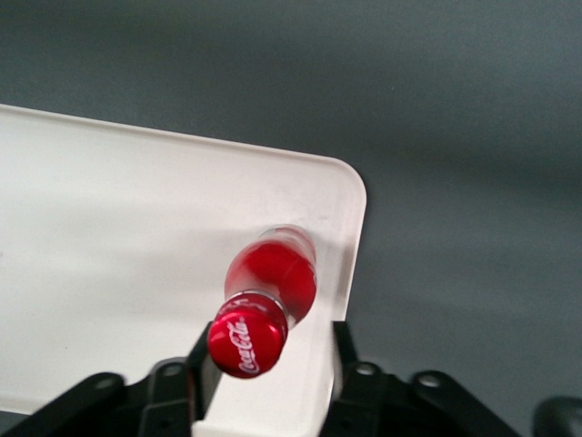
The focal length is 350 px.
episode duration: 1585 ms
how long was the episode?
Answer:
The episode lasted 1585 ms.
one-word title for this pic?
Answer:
Grasping
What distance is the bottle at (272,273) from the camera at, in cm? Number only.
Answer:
17.7
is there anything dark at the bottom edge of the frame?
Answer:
Yes, black gripper parts show along the bottom edge.
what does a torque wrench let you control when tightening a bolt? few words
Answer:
the torque applied to it
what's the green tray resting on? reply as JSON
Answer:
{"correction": "the tray is white, not green", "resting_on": "a dark grey surface"}
